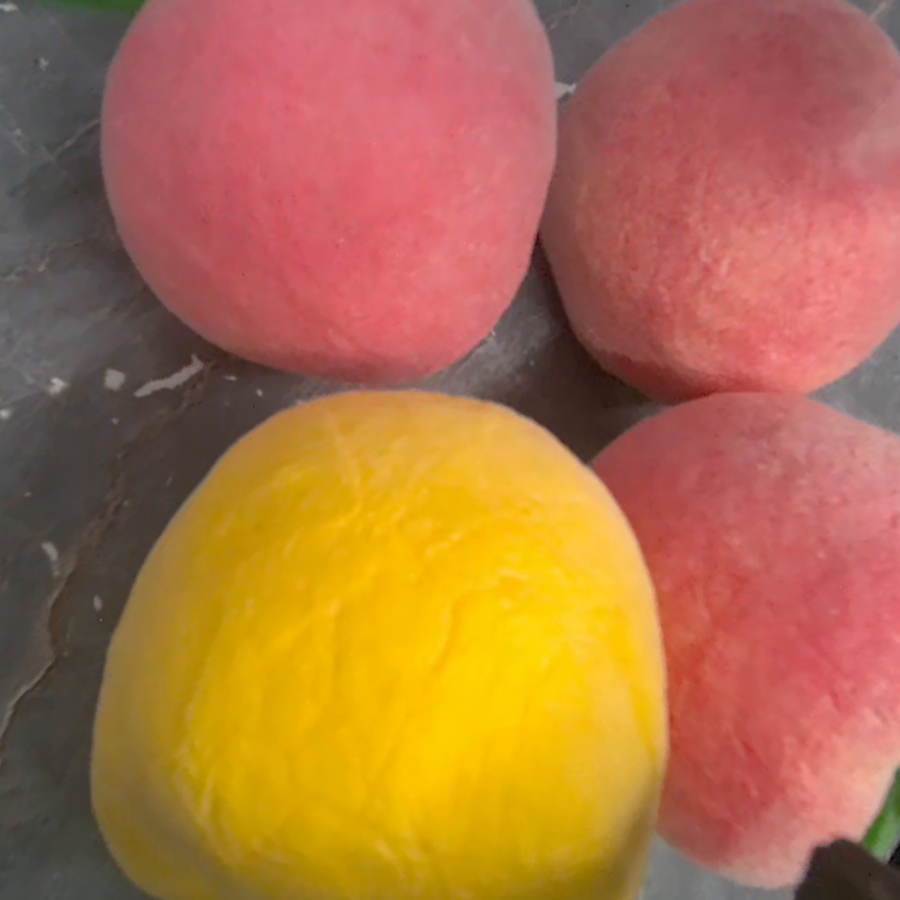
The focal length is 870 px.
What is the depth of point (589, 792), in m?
0.09
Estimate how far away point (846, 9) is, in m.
0.16
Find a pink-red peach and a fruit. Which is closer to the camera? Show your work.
Pink-red peach: pixel (329, 113), depth ≈ 11.2 cm
Fruit: pixel (381, 688), depth ≈ 8.6 cm
Comparison: 8.6 < 11.2
Closer: fruit
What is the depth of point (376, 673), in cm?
8.6
